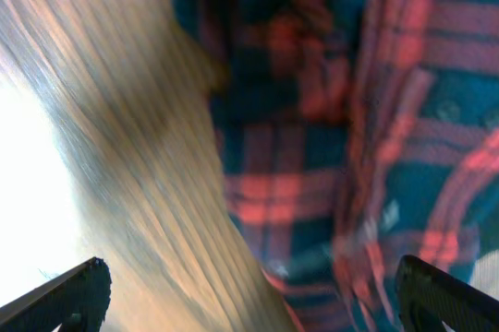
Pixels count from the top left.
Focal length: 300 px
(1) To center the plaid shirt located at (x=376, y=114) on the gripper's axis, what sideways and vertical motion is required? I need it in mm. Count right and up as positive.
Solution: [66, 29]
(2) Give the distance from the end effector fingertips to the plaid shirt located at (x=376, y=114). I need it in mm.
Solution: 104
